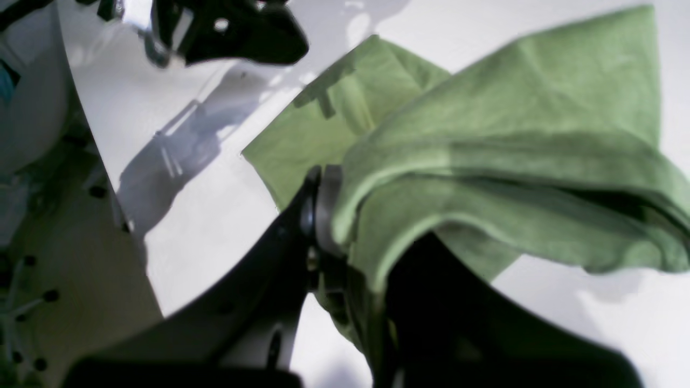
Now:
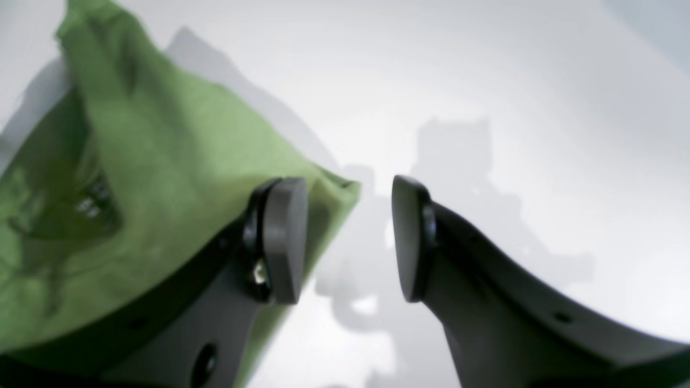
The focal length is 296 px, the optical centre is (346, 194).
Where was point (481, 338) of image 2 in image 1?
on the gripper
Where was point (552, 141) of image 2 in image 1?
out of view
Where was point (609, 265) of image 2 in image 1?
out of view
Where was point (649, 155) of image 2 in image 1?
out of view
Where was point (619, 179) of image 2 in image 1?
out of view
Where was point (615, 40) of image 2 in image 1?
out of view
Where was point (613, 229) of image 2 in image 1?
out of view
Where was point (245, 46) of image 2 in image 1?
[449, 43]
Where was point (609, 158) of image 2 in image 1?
out of view
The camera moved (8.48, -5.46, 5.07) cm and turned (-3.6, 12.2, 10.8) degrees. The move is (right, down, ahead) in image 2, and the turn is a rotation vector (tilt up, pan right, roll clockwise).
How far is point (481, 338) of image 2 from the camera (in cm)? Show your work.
Match in image 1: it moves with the camera, so can't triangulate
Depth: about 6.3 cm
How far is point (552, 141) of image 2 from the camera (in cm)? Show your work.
Match in image 1: out of view, so can't triangulate
Depth: about 16.6 cm
